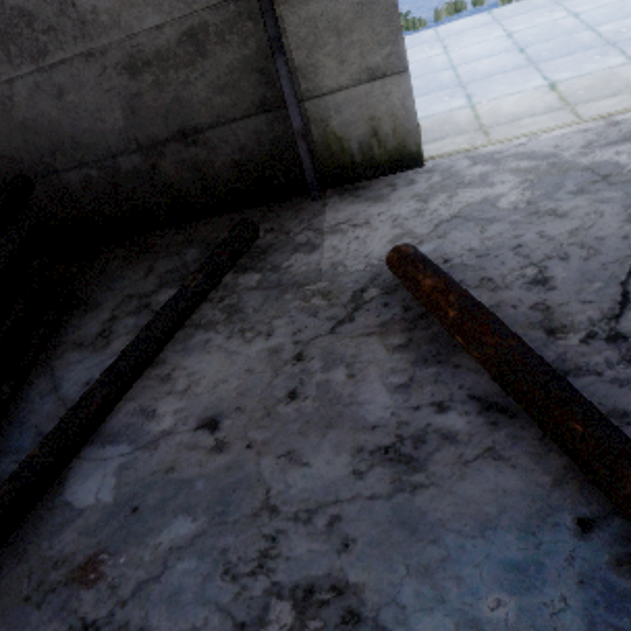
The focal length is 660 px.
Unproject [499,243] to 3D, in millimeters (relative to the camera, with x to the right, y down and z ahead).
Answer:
(1640, -662, 6726)

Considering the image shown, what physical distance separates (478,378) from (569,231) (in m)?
2.13

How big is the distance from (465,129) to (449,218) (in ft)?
8.66

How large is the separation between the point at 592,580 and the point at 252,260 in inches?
192

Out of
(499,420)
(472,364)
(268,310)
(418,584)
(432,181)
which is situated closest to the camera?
(418,584)

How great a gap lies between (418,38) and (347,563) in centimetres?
1222

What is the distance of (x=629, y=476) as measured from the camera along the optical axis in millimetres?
3905

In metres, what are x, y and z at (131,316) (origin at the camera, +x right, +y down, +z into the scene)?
(-2.10, 0.02, 7.28)

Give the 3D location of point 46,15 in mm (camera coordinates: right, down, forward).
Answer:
(-3220, -3596, 7538)

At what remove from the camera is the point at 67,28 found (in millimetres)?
7624

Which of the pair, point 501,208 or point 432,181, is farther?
point 432,181

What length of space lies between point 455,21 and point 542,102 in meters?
5.58

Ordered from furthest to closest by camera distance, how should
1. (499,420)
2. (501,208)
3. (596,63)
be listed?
(596,63) > (501,208) > (499,420)

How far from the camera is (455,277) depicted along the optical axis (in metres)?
6.43

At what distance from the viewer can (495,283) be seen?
6206 mm

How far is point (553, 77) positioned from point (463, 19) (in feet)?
15.5

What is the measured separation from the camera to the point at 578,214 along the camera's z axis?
22.4 feet

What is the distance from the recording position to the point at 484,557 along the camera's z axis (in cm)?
400

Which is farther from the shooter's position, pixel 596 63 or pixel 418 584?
pixel 596 63

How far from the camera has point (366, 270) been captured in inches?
271

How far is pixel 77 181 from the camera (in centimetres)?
873

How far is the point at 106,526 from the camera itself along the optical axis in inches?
186

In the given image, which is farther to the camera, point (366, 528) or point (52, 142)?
point (52, 142)
